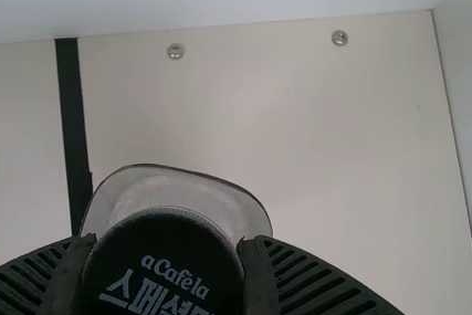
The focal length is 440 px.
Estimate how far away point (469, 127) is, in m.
0.346
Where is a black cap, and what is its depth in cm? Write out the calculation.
Position in the image: (163, 275)
Edge pixels: (83, 290), (241, 290)
Size in pixels = 241 - 83 = 158 px
True size ≈ 3.6 cm
Depth = focal length · true size / size in pixels = 440 · 3.6 / 158 = 10.0 cm
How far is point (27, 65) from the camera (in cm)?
35.3
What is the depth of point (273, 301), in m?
0.090
